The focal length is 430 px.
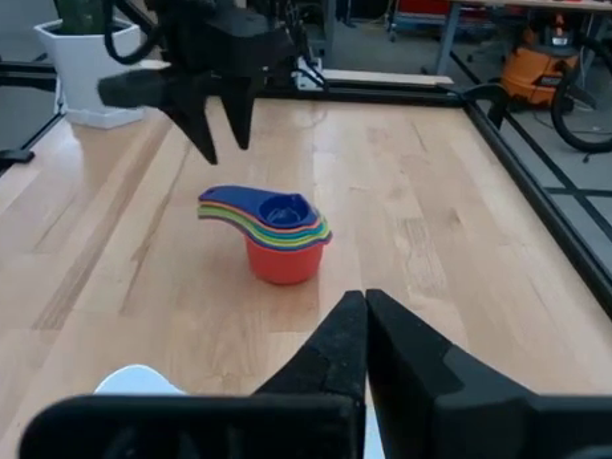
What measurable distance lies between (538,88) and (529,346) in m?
3.203

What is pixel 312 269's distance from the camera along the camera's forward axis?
17.21 inches

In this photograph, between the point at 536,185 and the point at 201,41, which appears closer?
the point at 201,41

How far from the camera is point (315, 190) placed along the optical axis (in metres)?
0.583

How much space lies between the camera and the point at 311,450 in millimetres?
35

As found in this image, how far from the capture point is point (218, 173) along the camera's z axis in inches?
23.75

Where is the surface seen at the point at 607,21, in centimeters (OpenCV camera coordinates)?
(227.4, -156.7, 312.0)

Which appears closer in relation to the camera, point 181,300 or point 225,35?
point 225,35

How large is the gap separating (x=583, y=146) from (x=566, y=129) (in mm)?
174

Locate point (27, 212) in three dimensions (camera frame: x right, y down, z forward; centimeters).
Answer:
(-33.2, -2.0, 51.3)

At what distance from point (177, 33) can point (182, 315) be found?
0.246 meters

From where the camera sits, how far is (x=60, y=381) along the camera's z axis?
0.346 meters

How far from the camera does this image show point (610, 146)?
2.706 meters

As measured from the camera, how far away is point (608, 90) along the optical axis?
3.284 metres

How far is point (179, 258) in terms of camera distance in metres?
0.465

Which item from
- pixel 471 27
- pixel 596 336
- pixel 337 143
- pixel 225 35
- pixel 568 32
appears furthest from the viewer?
pixel 471 27

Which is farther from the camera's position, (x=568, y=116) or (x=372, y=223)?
(x=568, y=116)

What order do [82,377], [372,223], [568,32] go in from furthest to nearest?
[568,32], [372,223], [82,377]

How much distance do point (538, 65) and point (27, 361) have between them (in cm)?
345.6

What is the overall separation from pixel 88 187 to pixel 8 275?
0.537ft

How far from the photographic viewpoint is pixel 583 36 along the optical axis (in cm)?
298.8

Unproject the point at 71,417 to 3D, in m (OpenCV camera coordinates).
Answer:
(-0.019, 0.015, 0.034)

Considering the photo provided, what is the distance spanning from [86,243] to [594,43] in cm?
369.4
